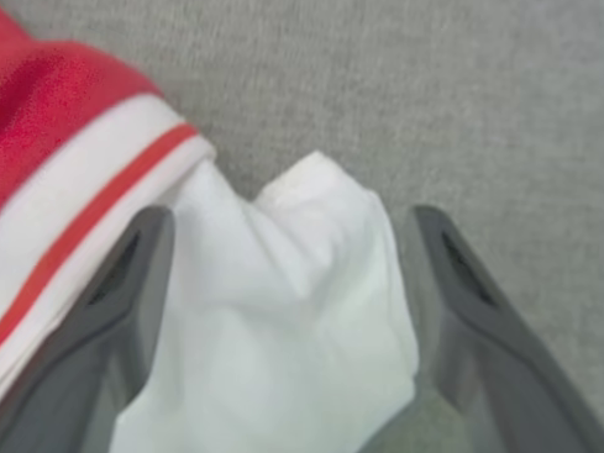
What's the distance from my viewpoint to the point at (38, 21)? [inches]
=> ~6.1 in.
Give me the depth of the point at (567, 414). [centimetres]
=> ~7.0 cm.
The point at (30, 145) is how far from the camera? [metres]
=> ~0.108 m.
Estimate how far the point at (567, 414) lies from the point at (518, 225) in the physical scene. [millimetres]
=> ~84 mm.
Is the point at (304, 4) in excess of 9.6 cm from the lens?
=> Yes.
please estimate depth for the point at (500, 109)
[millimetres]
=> ~157 mm.
